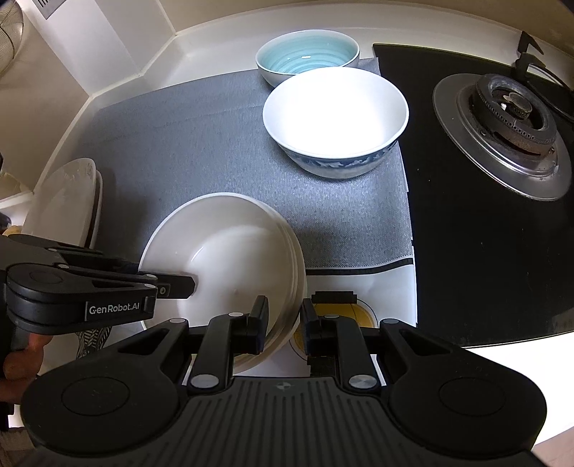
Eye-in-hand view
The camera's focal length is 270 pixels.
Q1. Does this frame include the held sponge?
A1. No

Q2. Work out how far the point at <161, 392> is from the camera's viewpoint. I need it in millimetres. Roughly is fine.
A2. 49

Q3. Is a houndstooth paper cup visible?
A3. No

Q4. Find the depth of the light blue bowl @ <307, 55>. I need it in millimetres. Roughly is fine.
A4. 290

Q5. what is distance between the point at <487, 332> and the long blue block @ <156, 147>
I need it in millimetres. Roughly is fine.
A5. Long blue block not visible

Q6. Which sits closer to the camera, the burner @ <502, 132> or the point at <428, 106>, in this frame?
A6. burner @ <502, 132>

